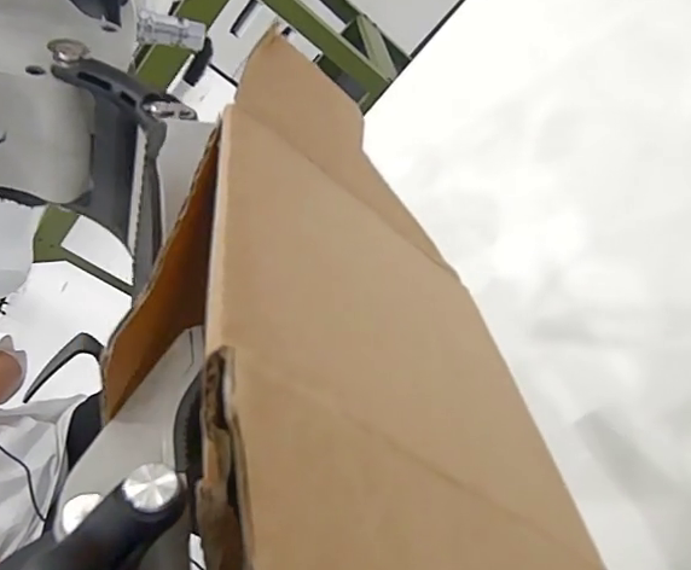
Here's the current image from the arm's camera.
<question>distance from the surface at <129, 471> to the surface at <578, 40>?
(A) 15.8 in (B) 9.3 in</question>
<answer>(A) 15.8 in</answer>
<question>closest to cam between the surface at <643, 267> and the surface at <503, 238>?
(A) the surface at <503, 238> (B) the surface at <643, 267></question>
<answer>(B) the surface at <643, 267></answer>
<question>At what distance from the camera does the surface at <85, 545> appear?
(A) 0.9 in (B) 1.6 in (C) 2.7 in (D) 4.7 in</question>
<answer>(C) 2.7 in</answer>
<question>distance from camera to the surface at <129, 471>?
(A) 5.0 in (B) 3.2 in</question>
<answer>(B) 3.2 in</answer>
<question>Say the depth of the surface at <337, 563>.
(A) 2.4 in (B) 1.1 in</question>
<answer>(A) 2.4 in</answer>
<question>What distance is the surface at <118, 515> from the camera at?
(A) 13.3 in (B) 2.9 in (C) 6.2 in</question>
<answer>(B) 2.9 in</answer>
